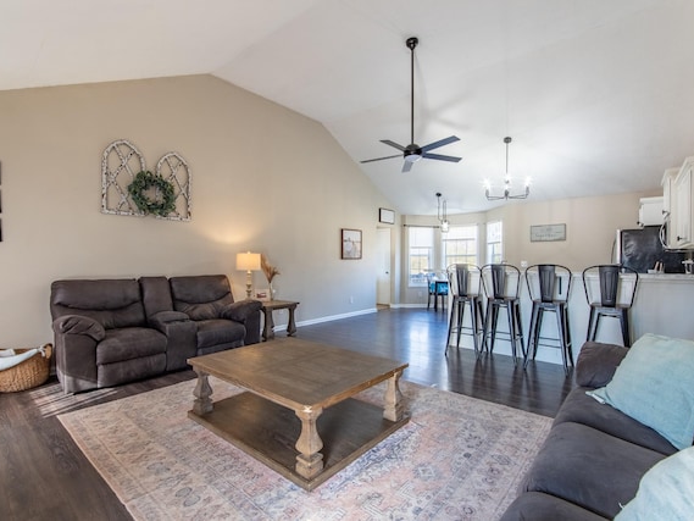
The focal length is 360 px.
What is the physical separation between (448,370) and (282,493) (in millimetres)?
2541

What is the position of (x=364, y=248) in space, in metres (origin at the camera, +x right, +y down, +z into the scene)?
(0.39, -0.27, 8.00)

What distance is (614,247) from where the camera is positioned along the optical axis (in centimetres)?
646

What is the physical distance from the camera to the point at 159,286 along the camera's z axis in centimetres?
442

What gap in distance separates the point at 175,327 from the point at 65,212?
1740 mm

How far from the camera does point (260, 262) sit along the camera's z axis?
5.57 meters

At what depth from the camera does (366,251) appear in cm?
807

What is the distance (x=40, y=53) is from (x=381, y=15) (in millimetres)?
3181

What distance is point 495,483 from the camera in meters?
1.99

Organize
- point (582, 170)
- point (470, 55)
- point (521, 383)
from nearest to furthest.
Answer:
point (521, 383) < point (470, 55) < point (582, 170)

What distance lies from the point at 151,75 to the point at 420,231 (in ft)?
22.1

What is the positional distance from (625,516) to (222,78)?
240 inches

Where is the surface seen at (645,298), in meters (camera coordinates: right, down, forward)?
(3.16, 0.40, 3.75)

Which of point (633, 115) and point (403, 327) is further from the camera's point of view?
point (403, 327)

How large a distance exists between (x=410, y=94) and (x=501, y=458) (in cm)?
496

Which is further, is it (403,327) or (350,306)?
(350,306)

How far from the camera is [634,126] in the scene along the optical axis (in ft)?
16.5

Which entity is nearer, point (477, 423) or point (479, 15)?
point (477, 423)

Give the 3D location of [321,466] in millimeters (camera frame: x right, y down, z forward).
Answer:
(-143, 1161, 2019)

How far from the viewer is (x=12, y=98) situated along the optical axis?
141 inches

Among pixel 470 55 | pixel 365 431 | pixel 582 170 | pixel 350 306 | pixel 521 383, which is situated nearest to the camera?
pixel 365 431

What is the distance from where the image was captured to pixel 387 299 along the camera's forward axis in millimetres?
9190

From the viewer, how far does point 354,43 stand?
14.3 feet
